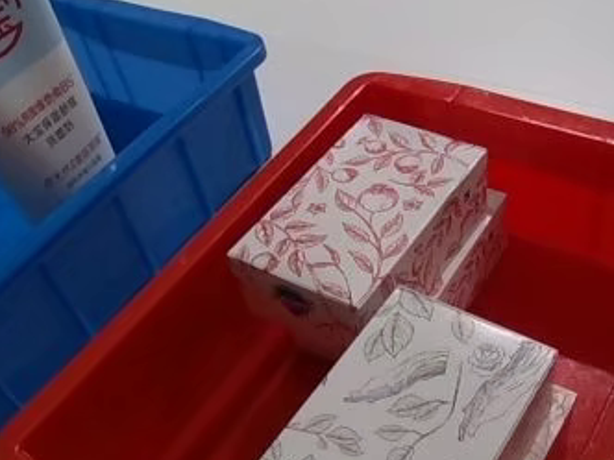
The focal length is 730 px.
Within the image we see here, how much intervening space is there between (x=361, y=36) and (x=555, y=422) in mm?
363

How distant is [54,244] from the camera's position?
1.072 feet

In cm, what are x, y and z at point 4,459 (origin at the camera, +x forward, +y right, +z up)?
(25.0, -10.3, -7.9)

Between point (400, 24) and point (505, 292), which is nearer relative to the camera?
point (505, 292)

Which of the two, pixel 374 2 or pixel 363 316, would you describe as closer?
pixel 363 316

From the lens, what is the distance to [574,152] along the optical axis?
0.319m

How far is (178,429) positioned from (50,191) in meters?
0.127

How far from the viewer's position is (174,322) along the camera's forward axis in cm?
30.9

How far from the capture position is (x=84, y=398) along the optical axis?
282mm

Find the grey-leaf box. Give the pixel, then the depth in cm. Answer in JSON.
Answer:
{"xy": [420, 414], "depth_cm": 23.9}

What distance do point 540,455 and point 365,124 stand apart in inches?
6.64

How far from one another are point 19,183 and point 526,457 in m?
0.257

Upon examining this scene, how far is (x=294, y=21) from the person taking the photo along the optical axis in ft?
1.917

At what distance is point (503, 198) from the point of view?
13.72 inches

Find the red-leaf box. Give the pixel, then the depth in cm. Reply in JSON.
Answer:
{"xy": [361, 213], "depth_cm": 30.5}

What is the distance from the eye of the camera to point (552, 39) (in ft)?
1.704

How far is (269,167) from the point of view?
1.131ft

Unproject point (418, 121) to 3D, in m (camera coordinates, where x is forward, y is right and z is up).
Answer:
(0.358, 0.055, 0.053)
